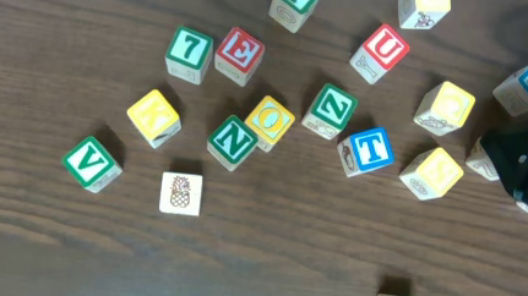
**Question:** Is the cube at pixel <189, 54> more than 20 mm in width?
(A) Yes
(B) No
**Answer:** (A)

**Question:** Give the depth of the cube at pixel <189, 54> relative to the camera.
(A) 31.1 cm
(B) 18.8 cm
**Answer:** (A)

